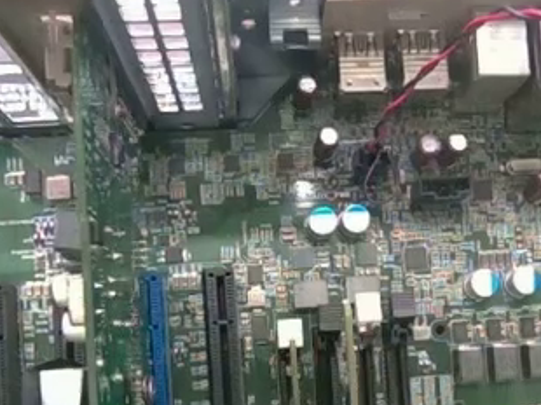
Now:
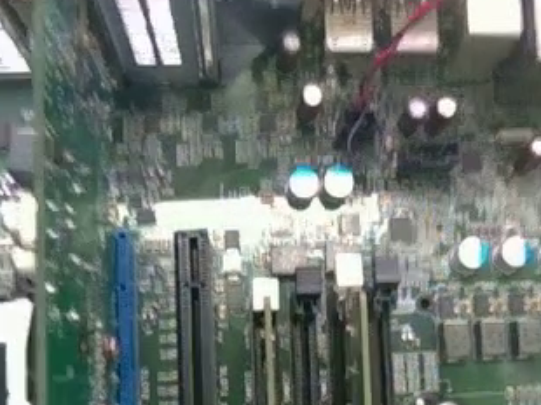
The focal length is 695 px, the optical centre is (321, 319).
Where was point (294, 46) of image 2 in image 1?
[309, 88]
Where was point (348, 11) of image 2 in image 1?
[361, 53]
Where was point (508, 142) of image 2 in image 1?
[518, 171]
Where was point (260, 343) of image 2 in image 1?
[286, 377]
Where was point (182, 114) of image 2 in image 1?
[204, 155]
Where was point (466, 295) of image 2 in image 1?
[479, 320]
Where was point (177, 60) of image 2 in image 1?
[198, 106]
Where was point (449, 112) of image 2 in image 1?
[460, 146]
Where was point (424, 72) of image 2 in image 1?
[435, 105]
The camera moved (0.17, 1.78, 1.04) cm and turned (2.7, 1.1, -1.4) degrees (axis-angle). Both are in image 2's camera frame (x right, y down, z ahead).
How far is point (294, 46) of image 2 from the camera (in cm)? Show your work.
Same point in image 1: (309, 88)
Lens distortion: small
Without the rotation = (309, 88) rotated by (-2.7, -1.1, 1.4) degrees = (301, 123)
Shift in y = 123 - 46 = 77 px
Pixels from centre = 123 - 319 = -196 px
Depth = (focal length * move down - pixels from centre * move ahead) / shift = (695 * 1.78 - (-196) * 1.04) / 77 = (1237.1 - (-203.84)) / 77 = 1440.94 / 77 = 18.7 cm
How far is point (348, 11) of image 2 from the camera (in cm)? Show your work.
Same point in image 1: (361, 53)
Lens distortion: small
Without the rotation = (361, 53) rotated by (-2.7, -1.1, 1.4) degrees = (353, 91)
Shift in y = 91 - 11 = 80 px
Pixels from centre = 91 - 319 = -228 px
Depth = (focal length * move down - pixels from centre * move ahead) / shift = (695 * 1.78 - (-228) * 1.04) / 80 = (1237.1 - (-237.12)) / 80 = 1474.22 / 80 = 18.4 cm
